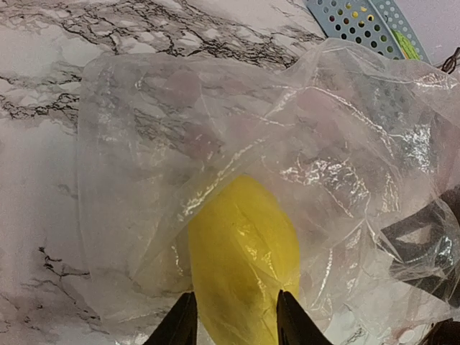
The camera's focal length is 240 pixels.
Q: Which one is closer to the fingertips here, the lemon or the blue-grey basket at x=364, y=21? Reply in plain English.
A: The hand is nearer to either the lemon or the blue-grey basket, and that one is the lemon.
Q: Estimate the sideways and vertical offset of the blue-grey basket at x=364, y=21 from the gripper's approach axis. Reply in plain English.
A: The in-plane displacement from the gripper axis to the blue-grey basket at x=364, y=21 amounts to 15.4 cm right and 16.7 cm up.
